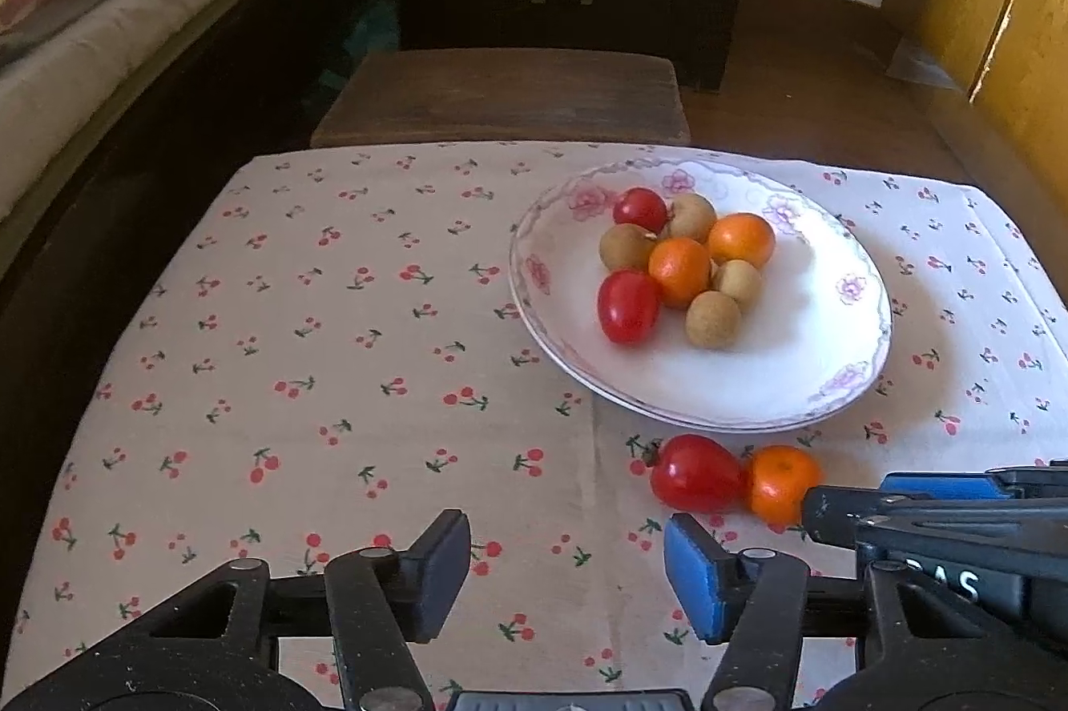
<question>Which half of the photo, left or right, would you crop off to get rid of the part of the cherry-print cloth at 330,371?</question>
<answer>left</answer>
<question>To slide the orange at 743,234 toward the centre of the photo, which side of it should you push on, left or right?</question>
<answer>right</answer>
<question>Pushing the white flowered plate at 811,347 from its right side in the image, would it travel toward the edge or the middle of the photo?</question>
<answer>the middle</answer>
